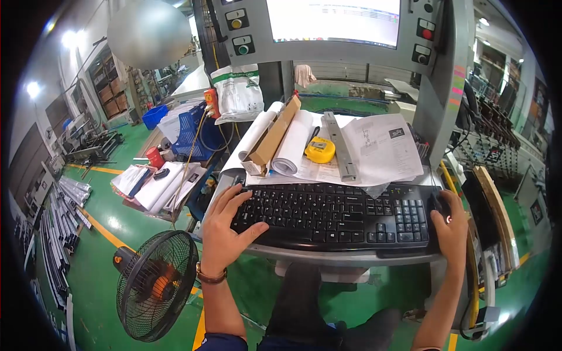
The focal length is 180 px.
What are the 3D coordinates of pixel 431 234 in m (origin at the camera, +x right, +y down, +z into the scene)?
(0.297, 0.118, 0.265)

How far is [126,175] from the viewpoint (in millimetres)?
876

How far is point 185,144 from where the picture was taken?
941 millimetres

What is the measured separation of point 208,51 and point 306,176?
0.741 m

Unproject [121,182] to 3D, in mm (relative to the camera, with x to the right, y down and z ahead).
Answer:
(-1093, 36, 828)

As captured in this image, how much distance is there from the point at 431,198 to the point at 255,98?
724mm

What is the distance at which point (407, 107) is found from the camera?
115.2 cm

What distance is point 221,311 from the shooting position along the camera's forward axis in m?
0.288

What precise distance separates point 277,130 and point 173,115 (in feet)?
2.504

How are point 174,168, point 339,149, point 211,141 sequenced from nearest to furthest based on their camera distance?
point 339,149
point 174,168
point 211,141

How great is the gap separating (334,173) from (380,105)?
381.8cm

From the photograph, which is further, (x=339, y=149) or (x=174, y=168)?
(x=174, y=168)

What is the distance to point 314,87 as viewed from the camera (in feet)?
11.516

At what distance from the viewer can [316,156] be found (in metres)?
0.403

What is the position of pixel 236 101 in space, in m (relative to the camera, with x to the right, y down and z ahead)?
(-0.204, -0.315, 0.682)

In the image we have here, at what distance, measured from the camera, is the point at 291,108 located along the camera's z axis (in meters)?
0.496

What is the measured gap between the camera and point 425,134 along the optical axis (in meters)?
0.468

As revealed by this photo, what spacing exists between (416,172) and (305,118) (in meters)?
0.315

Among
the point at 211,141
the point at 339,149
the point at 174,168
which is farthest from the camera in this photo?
the point at 211,141

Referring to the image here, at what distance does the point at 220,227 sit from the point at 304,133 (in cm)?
29.6

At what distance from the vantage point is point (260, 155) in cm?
33.4

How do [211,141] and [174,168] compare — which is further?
[211,141]
